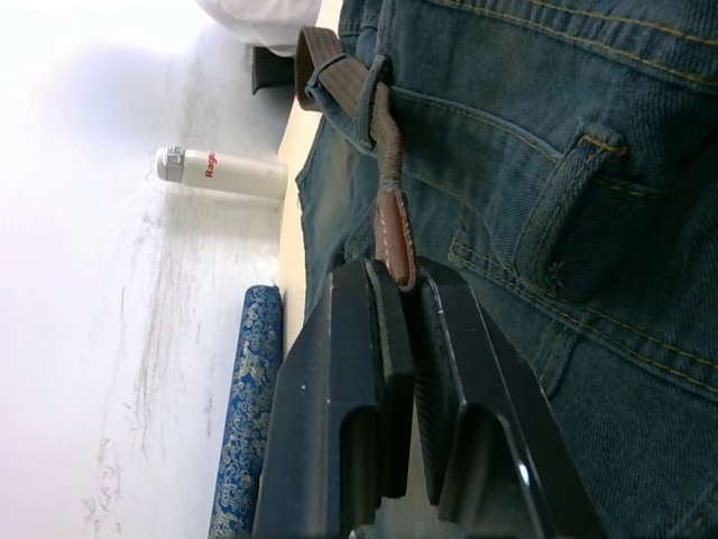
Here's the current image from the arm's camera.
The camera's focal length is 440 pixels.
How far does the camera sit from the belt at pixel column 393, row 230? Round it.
Roughly 9 centimetres from the viewpoint.
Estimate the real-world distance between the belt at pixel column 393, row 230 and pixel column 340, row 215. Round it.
I'd say 34 centimetres.
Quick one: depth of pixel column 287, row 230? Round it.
That's 72 centimetres.
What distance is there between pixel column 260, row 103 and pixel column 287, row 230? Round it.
My estimate is 36 centimetres.
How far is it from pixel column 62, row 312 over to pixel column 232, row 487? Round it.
The distance is about 37 centimetres.
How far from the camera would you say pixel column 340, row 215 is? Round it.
It's roughly 43 centimetres from the lens.
